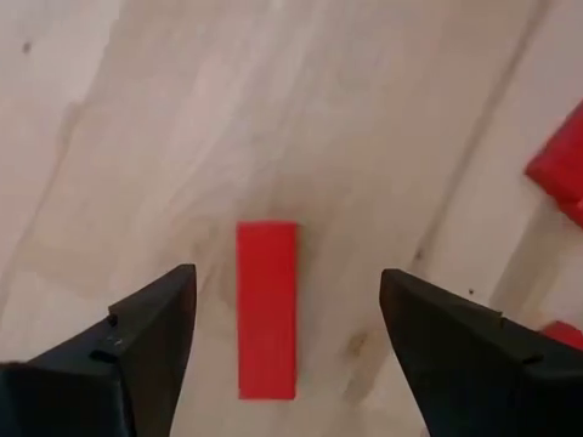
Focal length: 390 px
Give me the range from the camera to the single red block at (267, 308). (Unit: mm)
=> 198 millimeters.
Give me the range from the camera to the point at (417, 108). (Unit: mm)
=> 211 millimeters.
Give me the range from the camera to the point at (324, 155). (Unit: mm)
=> 209 millimeters.
Give me the range from the camera to the point at (320, 137). (Unit: mm)
=> 208 millimeters.
Give me the range from the camera to the point at (361, 306). (Unit: mm)
=> 217 millimeters.
Give me the range from the camera to the point at (21, 220). (Unit: mm)
=> 200 millimeters.
